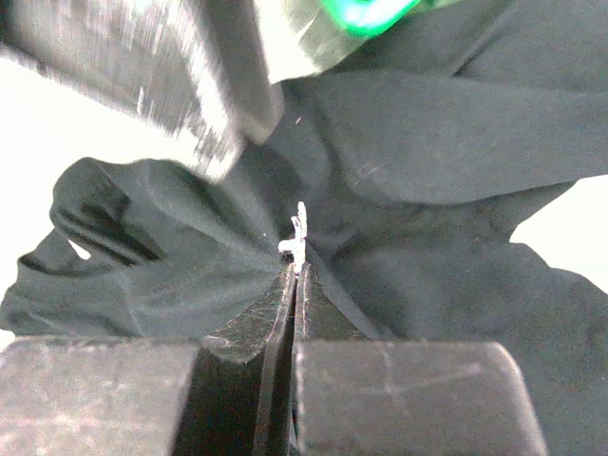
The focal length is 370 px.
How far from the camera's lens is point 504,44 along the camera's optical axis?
0.181 m

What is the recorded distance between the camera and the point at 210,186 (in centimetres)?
22.8

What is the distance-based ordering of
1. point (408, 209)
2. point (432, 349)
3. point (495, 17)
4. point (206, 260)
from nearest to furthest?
point (432, 349) → point (495, 17) → point (408, 209) → point (206, 260)

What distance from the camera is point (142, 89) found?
10.0 cm

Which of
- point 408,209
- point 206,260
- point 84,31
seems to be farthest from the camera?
point 206,260

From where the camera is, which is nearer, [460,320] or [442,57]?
[442,57]

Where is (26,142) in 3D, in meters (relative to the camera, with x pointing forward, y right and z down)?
(0.279, -0.216, -0.063)

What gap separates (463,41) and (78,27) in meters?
0.167

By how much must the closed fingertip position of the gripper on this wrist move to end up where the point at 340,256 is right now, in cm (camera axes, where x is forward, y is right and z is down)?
(7.9, 2.3, 0.0)

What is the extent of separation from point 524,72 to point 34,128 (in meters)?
0.326

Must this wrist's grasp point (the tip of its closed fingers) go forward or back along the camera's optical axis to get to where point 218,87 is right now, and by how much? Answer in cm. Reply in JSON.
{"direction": "back", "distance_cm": 5.1}

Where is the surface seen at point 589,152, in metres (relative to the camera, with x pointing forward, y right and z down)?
(0.181, 0.136, -0.036)

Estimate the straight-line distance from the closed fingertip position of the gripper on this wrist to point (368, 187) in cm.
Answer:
8.3

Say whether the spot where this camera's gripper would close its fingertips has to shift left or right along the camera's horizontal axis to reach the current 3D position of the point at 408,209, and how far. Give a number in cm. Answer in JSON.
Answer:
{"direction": "right", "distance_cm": 6.2}

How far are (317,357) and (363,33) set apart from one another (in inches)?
6.79

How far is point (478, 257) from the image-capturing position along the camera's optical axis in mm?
215

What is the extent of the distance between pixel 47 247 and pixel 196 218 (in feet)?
0.438

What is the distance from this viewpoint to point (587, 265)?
21.9 cm

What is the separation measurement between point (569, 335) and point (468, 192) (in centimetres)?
11.3

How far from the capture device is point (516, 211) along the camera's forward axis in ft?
0.699

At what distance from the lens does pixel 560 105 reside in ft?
0.581

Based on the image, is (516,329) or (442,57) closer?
(442,57)

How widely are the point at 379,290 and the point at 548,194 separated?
0.361ft

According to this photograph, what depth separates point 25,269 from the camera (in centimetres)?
27.7

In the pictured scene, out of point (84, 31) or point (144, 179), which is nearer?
point (84, 31)

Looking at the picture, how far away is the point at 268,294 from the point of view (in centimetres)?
10.8

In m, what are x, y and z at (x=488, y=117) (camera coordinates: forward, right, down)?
(0.184, 0.088, -0.054)
